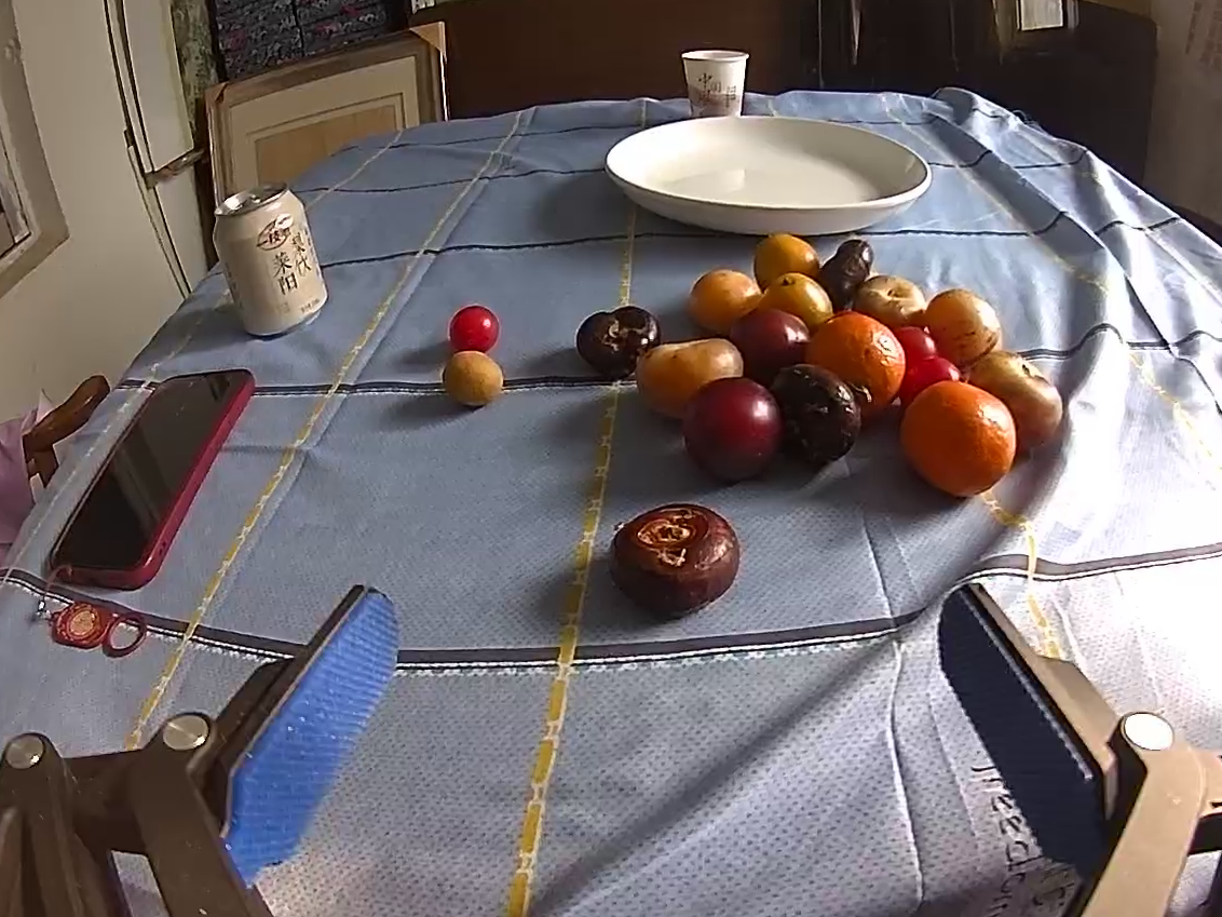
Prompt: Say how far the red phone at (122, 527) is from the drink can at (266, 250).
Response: 19.3 cm

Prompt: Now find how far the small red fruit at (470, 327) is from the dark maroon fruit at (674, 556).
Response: 19.9 cm

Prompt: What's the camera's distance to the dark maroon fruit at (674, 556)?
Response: 19.9 cm

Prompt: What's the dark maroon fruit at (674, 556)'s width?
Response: 4.0 cm

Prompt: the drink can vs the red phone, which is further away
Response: The drink can

